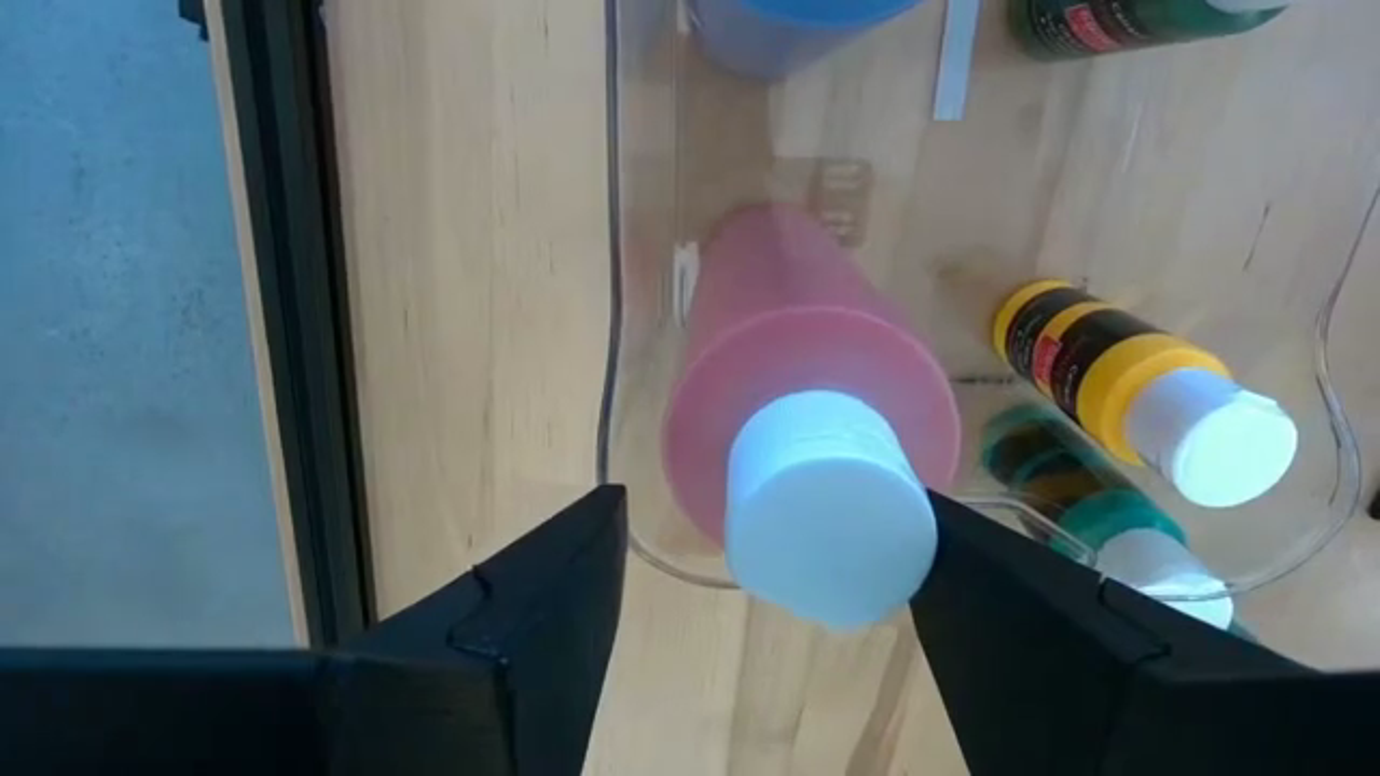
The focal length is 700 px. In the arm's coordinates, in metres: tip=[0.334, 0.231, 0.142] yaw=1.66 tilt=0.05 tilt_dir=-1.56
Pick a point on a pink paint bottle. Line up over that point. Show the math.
Pink paint bottle: pixel (803, 440)
Spot straight below the gripper: (761, 516)
Error right in the image ≈ 0.004 m
Error up in the image ≈ 0.020 m
Image right, in the arm's axes = (cos(yaw), sin(yaw)) = (cos(1.66), sin(1.66)) = (-0.089, 0.996)
Image up, in the arm's axes = (-sin(yaw), cos(yaw)) = (-0.996, -0.089)
Move = error right * image right + error up * image up = 0.004 * (-0.089, 0.996) + 0.020 * (-0.996, -0.089) = (-0.020, 0.002) m
Target = tip + move = (0.334, 0.231) + (-0.020, 0.002) = (0.314, 0.233) m
Length of the move = sqrt((-0.020)^2 + 0.002^2) = 0.02010 m
Lined up before moving (within 0.02 m)? 0.02010 >= 0.02, so no
